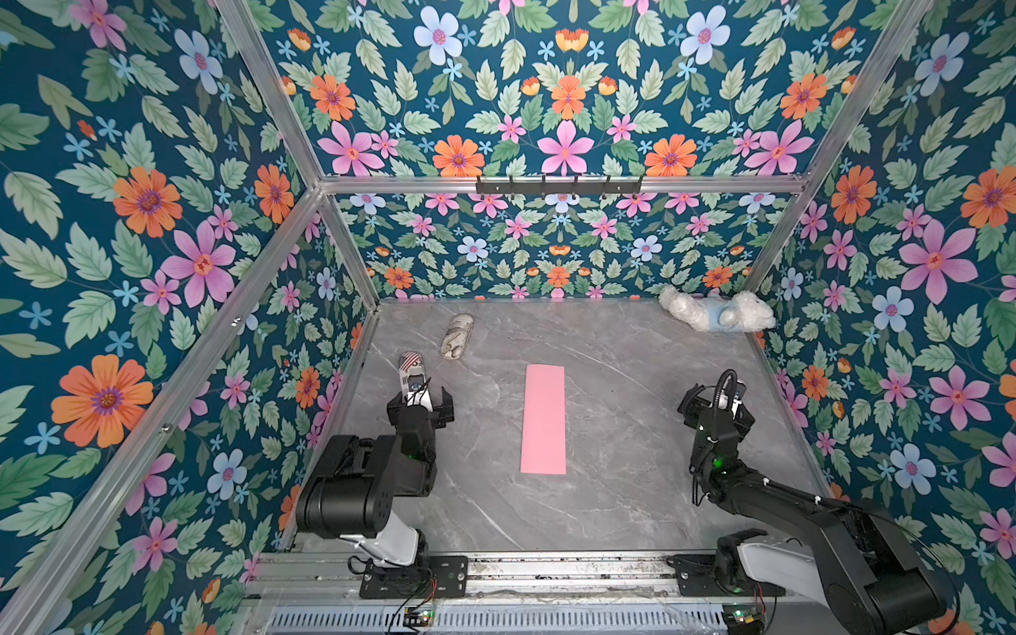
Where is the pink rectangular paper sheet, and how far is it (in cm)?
(543, 447), 92.1 cm
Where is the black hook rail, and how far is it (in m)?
(544, 188), 0.948 m
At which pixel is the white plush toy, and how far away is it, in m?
(742, 311), 1.073 m
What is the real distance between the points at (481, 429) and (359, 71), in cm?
80.9
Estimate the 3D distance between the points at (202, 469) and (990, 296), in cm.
129.0
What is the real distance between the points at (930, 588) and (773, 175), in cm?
86.0
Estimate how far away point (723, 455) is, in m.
0.67
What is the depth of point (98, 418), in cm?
50.4
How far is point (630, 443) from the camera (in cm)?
93.5
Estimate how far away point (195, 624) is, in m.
0.64
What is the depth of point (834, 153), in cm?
87.7
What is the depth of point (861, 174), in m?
0.82
